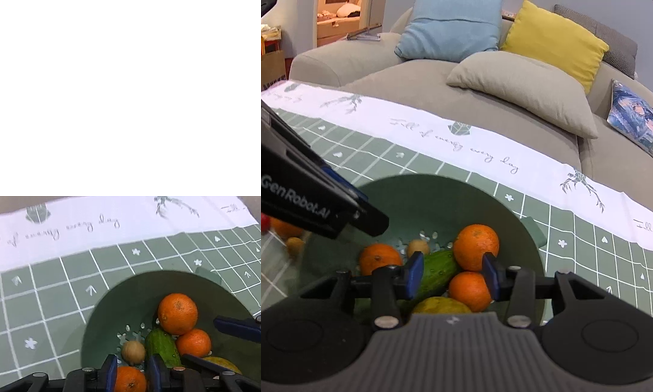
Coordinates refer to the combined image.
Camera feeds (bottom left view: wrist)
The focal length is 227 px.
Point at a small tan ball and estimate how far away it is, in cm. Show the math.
Position in the image: (133, 352)
Edge pixels: (121, 355), (145, 351)
Span in pixels = √((145 - 121)² + (355 - 351)²) = 24 px
True span ≈ 2.7 cm
Distance = focal length × true span / span in pixels = 227 × 2.7 / 24 = 25.5 cm
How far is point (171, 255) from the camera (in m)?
0.370
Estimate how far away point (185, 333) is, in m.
0.249
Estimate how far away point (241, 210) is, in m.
0.524
